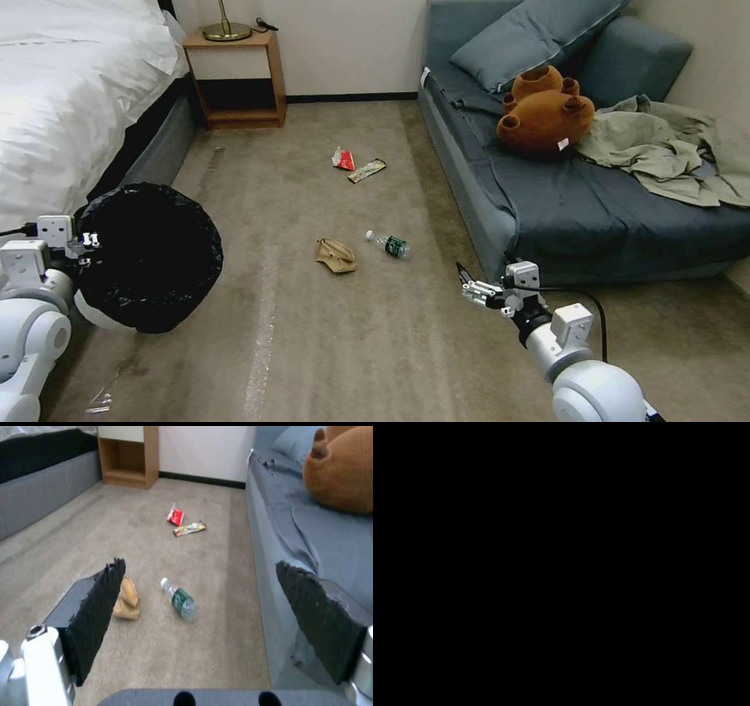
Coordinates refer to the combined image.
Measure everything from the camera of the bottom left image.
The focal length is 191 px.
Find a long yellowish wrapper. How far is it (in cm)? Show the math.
Position in the image: (189, 527)
Edge pixels: (173, 533), (205, 524)
Size in pixels = √((205 − 173)² + (533 − 524)²) = 33 px
Actual size ≈ 21.1 cm
Depth = focal length × actual size / size in pixels = 191 × 21.1 / 33 = 122.1 cm
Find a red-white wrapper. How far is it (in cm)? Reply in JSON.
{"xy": [176, 515], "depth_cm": 122.1}
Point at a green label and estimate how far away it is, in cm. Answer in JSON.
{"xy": [179, 600], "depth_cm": 67.8}
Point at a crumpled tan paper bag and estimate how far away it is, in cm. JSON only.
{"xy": [127, 601], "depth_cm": 68.0}
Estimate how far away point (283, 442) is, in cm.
124.7
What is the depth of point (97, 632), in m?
0.088
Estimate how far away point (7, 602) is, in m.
0.696
